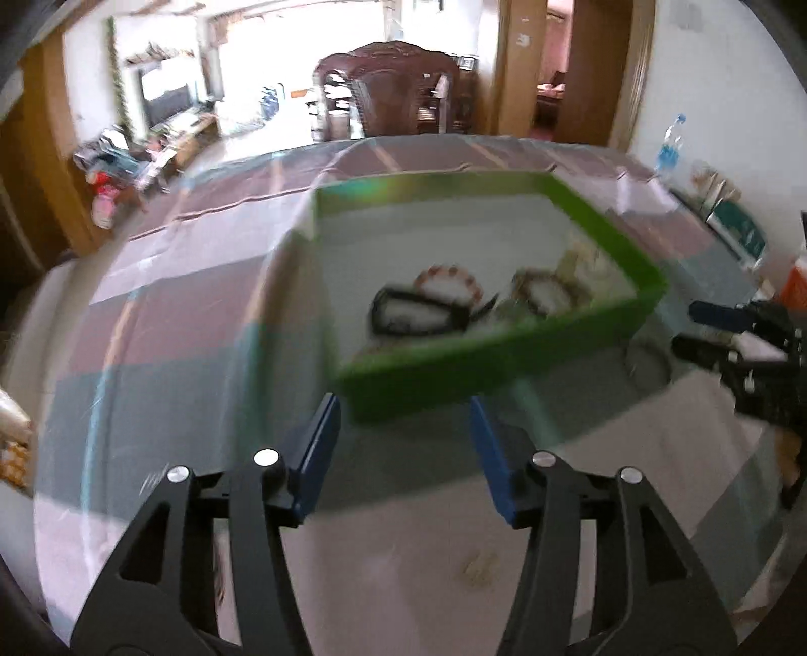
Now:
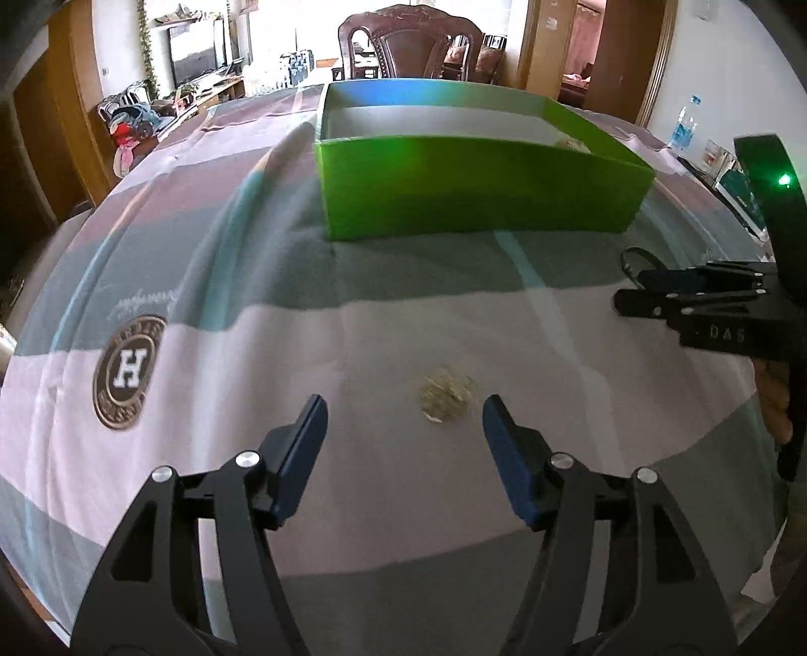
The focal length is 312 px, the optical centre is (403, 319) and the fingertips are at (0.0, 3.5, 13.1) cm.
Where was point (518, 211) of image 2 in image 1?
[532, 352]
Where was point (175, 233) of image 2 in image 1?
[179, 392]
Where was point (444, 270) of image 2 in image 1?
[468, 447]
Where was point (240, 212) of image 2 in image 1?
[250, 386]
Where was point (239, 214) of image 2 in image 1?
[250, 390]
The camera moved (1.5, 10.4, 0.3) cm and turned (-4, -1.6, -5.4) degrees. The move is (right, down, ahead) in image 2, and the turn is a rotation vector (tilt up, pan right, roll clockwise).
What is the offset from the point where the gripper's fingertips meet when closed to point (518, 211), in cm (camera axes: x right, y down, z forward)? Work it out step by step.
In image 1: (532, 352)
Lens distortion: too large to triangulate
Estimated depth ≈ 20.2 cm
Right of the camera ≈ 8.2 cm
Down from the camera ≈ -7.8 cm
From the fingertips = (right, down, depth) - fingertips = (8.2, -7.8, 20.2) - (0.0, 3.5, 13.1) = (8.2, -11.3, 7.1) cm
Between the fingers? no
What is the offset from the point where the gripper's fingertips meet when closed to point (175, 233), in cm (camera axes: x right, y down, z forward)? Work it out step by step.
In image 1: (179, 392)
Lens distortion: too large to triangulate
Estimated depth ≈ 21.1 cm
Right of the camera ≈ -20.0 cm
Down from the camera ≈ -7.6 cm
From the fingertips = (right, down, depth) - fingertips = (-20.0, -7.6, 21.1) - (0.0, 3.5, 13.1) = (-20.0, -11.1, 8.0) cm
Between the fingers? no
